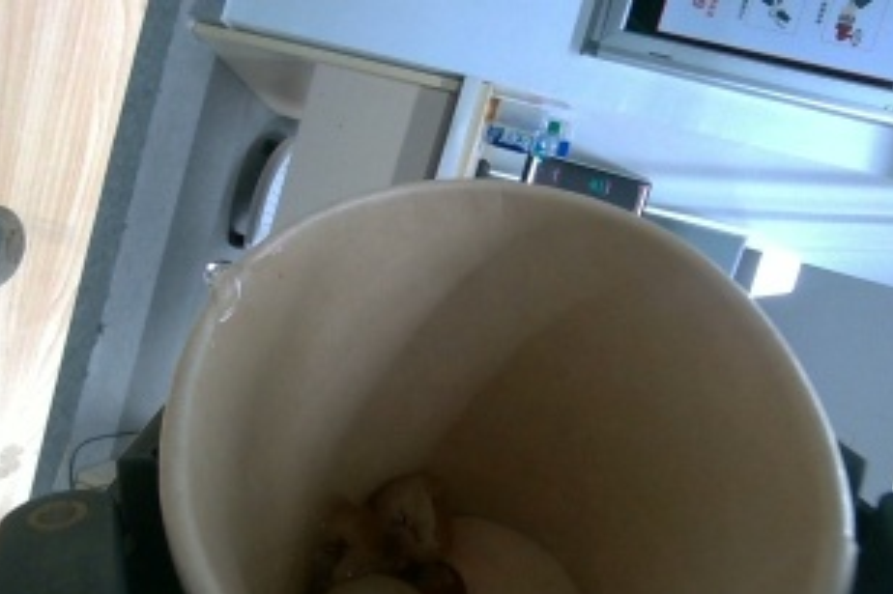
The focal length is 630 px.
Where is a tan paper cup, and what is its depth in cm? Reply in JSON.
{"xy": [476, 334], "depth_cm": 12.0}
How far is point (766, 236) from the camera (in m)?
1.980
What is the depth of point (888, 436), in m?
2.155
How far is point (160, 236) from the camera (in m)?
1.630
